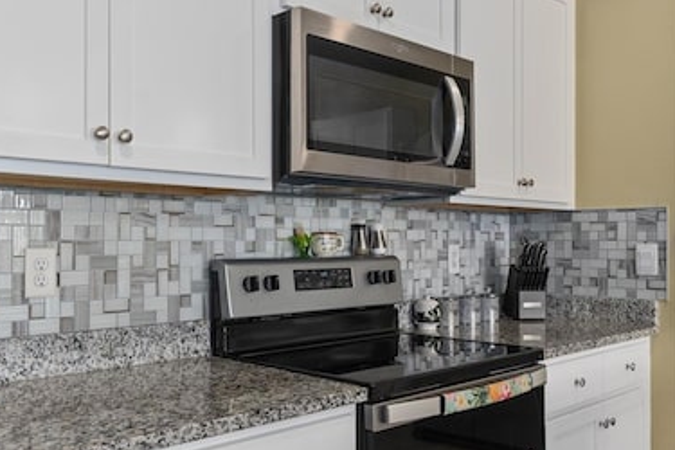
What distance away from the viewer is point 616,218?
2.84m

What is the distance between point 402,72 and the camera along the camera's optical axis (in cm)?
201

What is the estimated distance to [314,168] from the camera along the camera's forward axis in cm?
174

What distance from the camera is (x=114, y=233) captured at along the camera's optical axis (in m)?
1.73

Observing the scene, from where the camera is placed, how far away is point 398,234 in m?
2.59

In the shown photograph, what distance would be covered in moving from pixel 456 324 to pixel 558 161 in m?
0.81

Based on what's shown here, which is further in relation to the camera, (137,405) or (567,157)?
(567,157)

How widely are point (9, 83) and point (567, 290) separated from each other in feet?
7.82

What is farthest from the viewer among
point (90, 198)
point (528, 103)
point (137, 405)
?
point (528, 103)

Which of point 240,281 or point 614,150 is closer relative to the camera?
point 240,281

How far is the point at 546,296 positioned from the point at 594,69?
0.96 m

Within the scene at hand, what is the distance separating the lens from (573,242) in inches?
117

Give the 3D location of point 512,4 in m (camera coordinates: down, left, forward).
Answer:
(-0.80, -0.63, 2.58)

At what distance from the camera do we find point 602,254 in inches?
114

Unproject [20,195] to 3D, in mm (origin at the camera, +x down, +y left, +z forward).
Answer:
(-67, 724, 1582)

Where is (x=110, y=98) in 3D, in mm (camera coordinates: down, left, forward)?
(-257, 462, 1421)

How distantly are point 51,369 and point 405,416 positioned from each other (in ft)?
2.66

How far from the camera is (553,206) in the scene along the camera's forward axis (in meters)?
2.82

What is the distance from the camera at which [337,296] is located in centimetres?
213

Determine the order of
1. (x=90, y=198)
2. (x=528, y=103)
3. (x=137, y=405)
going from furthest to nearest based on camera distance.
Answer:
(x=528, y=103) → (x=90, y=198) → (x=137, y=405)

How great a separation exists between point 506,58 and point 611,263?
96 centimetres

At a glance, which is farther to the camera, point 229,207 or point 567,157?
point 567,157

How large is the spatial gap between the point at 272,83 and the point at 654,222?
1.73 meters
